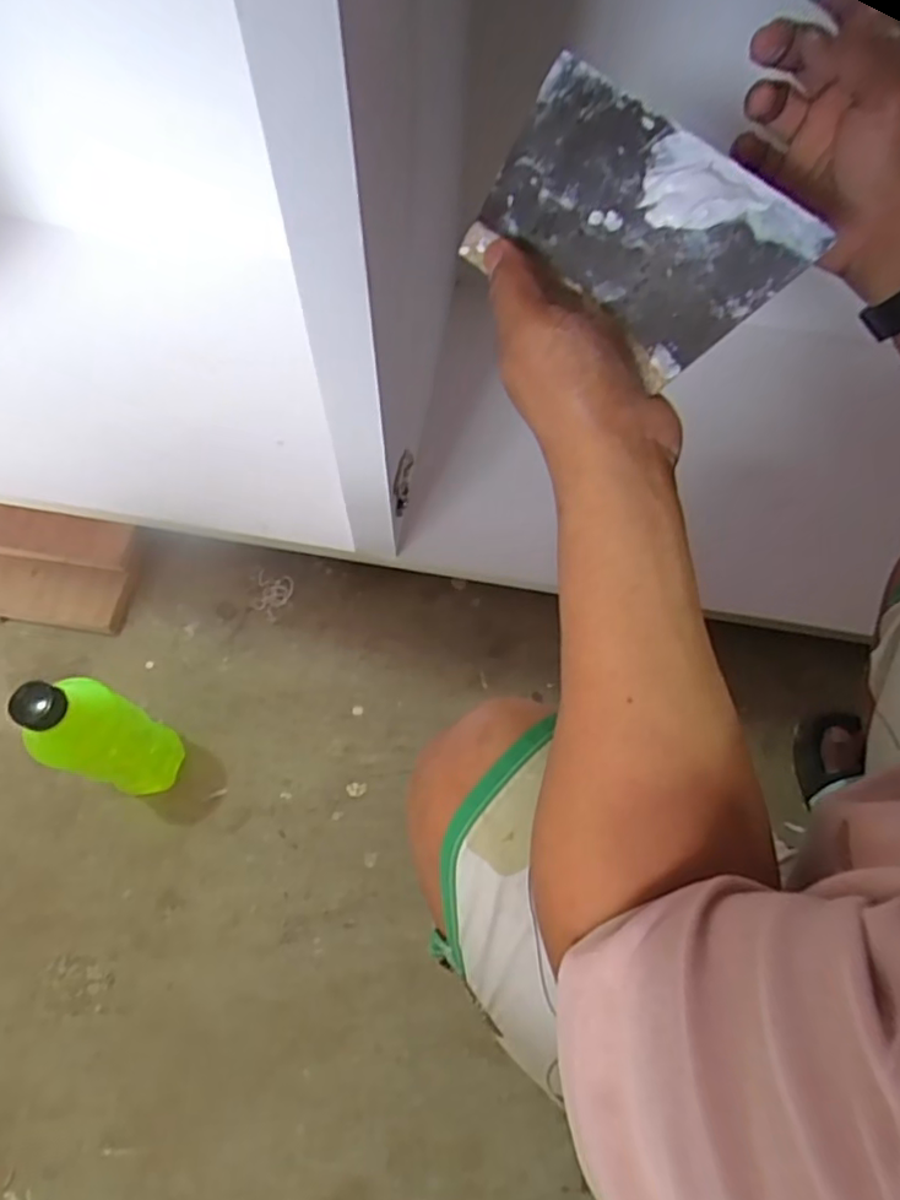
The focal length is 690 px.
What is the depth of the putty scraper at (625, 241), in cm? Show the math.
Edges: (547, 71), (818, 261)
Real size ≈ 14.7 cm
Size in pixels = √((818 − 547)² + (261 − 71)²) = 331 px
Depth = focal length × real size / size in pixels = 690 × 14.7 / 331 = 30.6 cm
